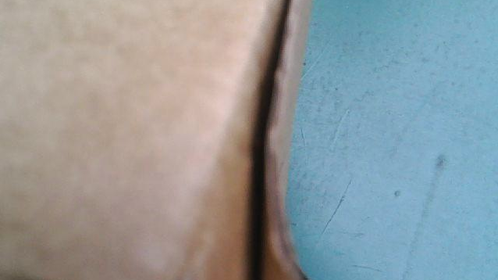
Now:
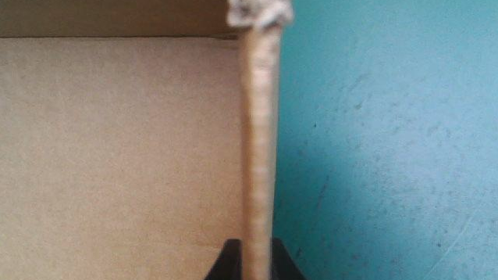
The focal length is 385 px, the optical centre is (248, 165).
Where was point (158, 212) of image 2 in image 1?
out of view
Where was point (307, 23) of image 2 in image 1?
out of view
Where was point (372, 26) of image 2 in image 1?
out of view
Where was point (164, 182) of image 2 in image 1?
out of view
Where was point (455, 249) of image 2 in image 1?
[316, 63]
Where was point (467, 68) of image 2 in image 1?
out of view
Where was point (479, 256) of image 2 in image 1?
[334, 67]
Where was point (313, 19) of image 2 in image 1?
out of view
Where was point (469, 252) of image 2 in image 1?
[327, 65]
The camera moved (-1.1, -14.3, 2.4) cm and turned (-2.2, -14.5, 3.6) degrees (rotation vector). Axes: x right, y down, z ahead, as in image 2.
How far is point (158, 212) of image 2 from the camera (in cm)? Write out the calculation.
Match in image 1: out of view, so can't triangulate
Depth by eye: about 17.3 cm
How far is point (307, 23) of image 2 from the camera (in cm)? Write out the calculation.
Match in image 1: out of view, so can't triangulate
Depth by eye: about 29.9 cm
